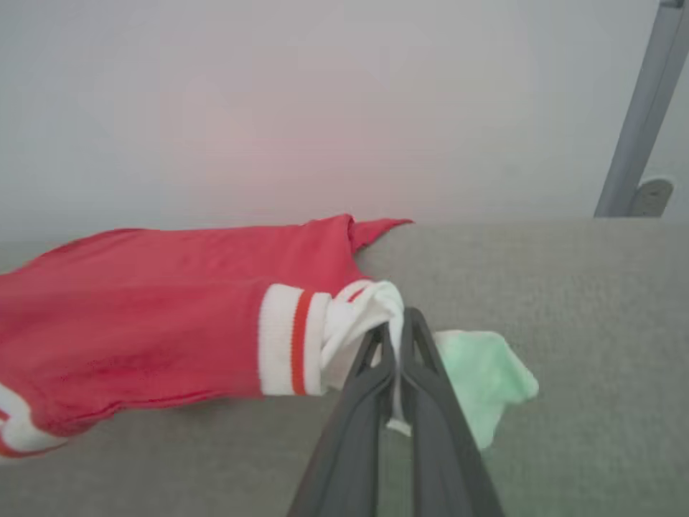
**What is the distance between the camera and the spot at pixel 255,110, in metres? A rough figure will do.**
0.36m

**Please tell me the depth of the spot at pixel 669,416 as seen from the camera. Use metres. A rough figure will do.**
0.16m

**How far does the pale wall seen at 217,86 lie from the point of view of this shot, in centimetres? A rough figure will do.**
35cm

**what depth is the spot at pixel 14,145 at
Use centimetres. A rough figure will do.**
43cm

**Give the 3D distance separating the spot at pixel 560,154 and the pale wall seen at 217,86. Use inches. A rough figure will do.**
14in

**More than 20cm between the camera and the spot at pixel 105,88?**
Yes

